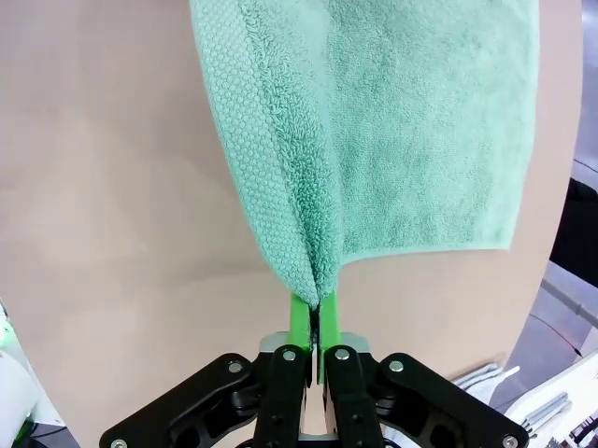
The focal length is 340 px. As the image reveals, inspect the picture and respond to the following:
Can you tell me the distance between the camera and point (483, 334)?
1.195 feet

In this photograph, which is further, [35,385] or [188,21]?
[35,385]

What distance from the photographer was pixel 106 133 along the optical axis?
195 mm

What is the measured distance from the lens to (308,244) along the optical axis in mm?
132

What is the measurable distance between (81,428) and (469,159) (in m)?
0.496

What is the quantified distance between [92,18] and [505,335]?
54.6 centimetres

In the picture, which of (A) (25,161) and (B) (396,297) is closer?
(A) (25,161)

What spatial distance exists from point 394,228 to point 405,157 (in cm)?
5.9

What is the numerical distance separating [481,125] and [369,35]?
0.417 ft

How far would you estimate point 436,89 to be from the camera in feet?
0.770

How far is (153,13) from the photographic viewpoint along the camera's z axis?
173 mm

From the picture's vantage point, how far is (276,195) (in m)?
0.123

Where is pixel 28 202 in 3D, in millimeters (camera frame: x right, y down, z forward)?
(-204, -22, 195)

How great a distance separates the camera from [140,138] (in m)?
0.203

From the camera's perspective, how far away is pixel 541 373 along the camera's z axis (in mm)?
2177

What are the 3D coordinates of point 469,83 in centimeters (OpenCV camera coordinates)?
(14.0, -12.3, 23.8)

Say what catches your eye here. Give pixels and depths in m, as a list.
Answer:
- terry (410, 121): 0.240 m

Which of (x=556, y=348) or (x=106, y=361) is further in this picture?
(x=556, y=348)
